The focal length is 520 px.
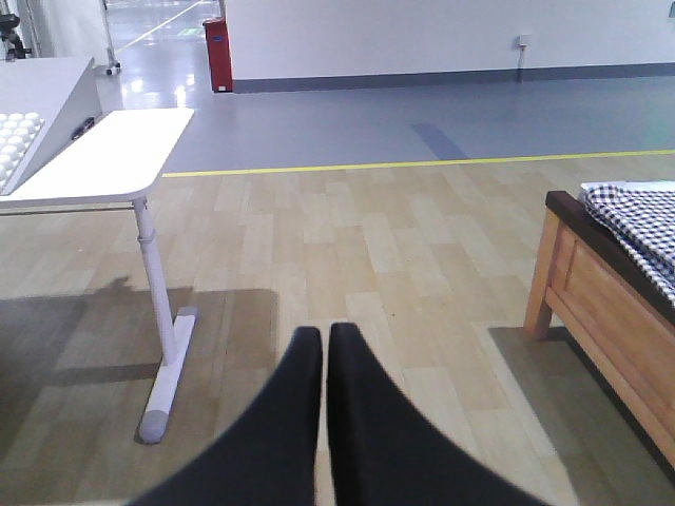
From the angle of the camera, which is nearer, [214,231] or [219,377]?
[219,377]

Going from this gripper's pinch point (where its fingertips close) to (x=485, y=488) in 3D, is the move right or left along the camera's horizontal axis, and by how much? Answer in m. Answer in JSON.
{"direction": "right", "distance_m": 0.018}

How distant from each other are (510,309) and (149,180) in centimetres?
117.2

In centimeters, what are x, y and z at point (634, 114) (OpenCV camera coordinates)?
(204.0, -77.7, 352.0)

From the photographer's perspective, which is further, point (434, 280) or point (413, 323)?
point (434, 280)

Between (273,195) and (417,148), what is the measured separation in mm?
1050

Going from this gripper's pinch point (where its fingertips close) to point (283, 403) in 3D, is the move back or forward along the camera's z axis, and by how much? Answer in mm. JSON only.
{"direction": "back", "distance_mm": 35}

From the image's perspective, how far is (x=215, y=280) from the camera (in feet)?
5.979

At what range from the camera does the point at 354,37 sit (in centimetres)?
418.2

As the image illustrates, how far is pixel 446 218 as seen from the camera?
7.342 feet

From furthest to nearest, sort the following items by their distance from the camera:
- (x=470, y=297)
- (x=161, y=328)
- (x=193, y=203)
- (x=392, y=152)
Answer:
(x=392, y=152), (x=193, y=203), (x=470, y=297), (x=161, y=328)

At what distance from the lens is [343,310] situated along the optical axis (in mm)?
1627

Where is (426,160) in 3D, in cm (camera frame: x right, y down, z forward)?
(54.7, -38.8, 289.9)

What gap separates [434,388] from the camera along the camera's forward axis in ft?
4.354

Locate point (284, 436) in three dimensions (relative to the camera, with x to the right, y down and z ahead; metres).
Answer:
(-0.006, 0.029, 0.075)

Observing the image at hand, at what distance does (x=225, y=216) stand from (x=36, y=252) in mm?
736

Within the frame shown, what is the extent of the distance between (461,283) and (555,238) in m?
0.484

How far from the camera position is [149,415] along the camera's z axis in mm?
1223

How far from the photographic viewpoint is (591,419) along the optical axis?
1.263 meters

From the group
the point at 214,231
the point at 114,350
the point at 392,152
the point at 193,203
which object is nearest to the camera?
the point at 114,350

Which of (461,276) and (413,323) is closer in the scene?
(413,323)

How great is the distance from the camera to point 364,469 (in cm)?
6.6

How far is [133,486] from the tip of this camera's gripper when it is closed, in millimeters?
1204

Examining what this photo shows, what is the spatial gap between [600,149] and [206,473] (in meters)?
3.343

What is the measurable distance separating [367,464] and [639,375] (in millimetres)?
1230

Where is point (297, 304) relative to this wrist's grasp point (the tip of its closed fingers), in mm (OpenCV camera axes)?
(-96, 205, 1546)

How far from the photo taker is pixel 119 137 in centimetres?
121.3
